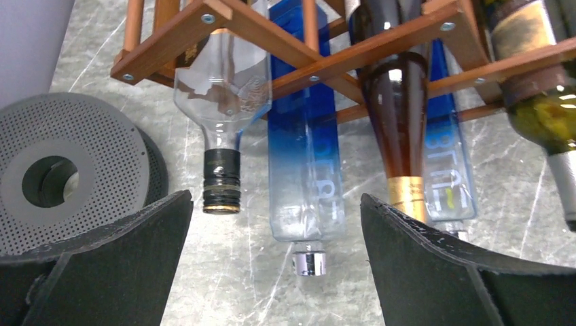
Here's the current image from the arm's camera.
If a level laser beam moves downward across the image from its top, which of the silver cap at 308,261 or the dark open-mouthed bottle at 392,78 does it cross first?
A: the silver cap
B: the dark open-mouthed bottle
B
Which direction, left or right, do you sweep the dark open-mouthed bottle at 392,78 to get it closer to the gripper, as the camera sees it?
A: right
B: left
B
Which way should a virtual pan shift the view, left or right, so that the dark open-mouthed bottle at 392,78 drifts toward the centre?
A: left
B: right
B
